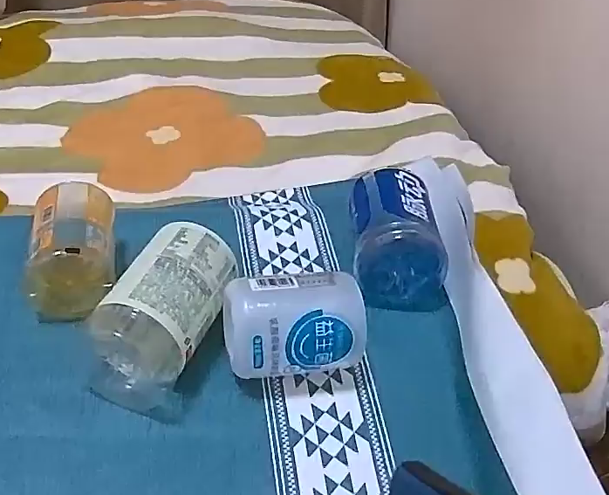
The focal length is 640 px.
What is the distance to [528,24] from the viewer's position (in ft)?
3.313

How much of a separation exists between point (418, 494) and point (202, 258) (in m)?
0.282

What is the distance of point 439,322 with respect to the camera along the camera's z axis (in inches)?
17.41

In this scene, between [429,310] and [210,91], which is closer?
[429,310]

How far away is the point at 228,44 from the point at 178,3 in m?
0.273

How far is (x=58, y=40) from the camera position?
3.622 ft

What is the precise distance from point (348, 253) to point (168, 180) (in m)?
0.423

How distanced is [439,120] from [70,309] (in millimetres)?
709

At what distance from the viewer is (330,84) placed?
108.8 centimetres

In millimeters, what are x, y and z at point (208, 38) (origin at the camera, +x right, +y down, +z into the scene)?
(-168, -392, 1170)

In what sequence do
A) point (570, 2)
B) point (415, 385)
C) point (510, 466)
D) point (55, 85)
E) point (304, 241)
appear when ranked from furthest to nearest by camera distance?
point (55, 85)
point (570, 2)
point (304, 241)
point (415, 385)
point (510, 466)

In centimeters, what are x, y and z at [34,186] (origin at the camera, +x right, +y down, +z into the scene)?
(-35.4, -8.7, 81.2)

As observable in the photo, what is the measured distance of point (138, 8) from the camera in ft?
4.240

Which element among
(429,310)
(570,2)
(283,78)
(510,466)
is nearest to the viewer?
(510,466)

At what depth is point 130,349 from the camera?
1.148 feet

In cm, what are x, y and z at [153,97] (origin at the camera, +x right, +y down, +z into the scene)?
(-23.1, -24.1, 99.8)

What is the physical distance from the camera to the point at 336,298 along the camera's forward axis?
367mm

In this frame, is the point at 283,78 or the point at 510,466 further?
the point at 283,78

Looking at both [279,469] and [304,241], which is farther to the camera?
[304,241]

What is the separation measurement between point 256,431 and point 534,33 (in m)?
0.893

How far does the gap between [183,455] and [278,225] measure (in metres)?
0.213

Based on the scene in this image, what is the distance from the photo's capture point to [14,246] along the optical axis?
0.452 meters

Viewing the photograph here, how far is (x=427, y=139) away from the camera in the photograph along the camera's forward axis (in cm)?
90.4
